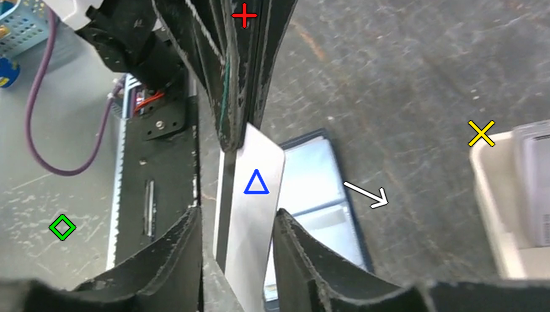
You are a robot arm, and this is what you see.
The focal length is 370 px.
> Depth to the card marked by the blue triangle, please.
14.3 cm.
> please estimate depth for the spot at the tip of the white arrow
33.7 cm.
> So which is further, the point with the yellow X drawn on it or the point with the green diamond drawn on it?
The point with the green diamond drawn on it.
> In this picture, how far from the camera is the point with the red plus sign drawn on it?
12.7 cm.
